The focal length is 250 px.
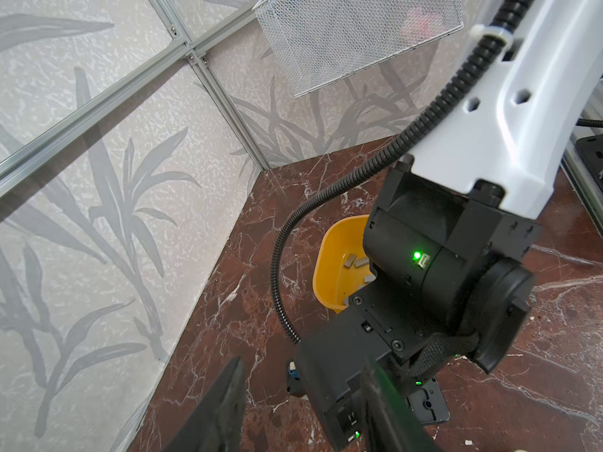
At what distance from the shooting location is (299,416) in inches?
14.13

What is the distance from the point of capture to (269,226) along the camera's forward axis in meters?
0.662

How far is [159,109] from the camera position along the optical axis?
609 mm

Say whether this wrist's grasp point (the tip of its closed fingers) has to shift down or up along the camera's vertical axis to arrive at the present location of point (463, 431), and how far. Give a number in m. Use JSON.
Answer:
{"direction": "down", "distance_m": 0.159}

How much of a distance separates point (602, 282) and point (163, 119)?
818mm

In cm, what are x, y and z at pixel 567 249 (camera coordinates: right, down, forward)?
(35.5, 2.9, 33.8)

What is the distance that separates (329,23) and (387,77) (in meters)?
0.183

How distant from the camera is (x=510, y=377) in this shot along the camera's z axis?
28.7 cm

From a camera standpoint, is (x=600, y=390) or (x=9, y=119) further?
(x=9, y=119)

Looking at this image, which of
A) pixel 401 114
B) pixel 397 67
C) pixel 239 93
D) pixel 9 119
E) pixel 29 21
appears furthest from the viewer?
pixel 239 93

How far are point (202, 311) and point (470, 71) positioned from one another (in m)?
0.603

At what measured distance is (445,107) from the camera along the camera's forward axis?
12.7 cm

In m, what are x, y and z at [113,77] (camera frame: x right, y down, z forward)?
(-0.389, -0.289, 0.524)

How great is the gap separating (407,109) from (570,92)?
0.620 m

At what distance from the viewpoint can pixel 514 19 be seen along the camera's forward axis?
10.7cm

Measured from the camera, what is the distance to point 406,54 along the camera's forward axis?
1.899 feet

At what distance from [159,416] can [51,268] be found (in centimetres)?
30.2

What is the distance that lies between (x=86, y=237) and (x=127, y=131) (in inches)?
8.75

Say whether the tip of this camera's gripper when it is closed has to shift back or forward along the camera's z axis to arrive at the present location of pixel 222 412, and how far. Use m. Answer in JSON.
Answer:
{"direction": "back", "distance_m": 0.023}

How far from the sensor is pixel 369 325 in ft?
0.530

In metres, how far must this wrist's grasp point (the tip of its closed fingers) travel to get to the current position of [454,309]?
0.085

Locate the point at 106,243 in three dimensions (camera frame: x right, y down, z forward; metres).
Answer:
(-0.375, 0.032, 0.487)

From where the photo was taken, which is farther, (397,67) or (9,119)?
(397,67)

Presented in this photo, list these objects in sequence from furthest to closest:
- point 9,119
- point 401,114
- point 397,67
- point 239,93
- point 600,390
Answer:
point 239,93
point 401,114
point 397,67
point 9,119
point 600,390

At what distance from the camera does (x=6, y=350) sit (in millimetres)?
367

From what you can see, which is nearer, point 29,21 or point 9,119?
point 9,119

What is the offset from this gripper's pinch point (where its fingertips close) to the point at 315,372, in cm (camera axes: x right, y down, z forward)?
(0.9, 2.9, 5.3)
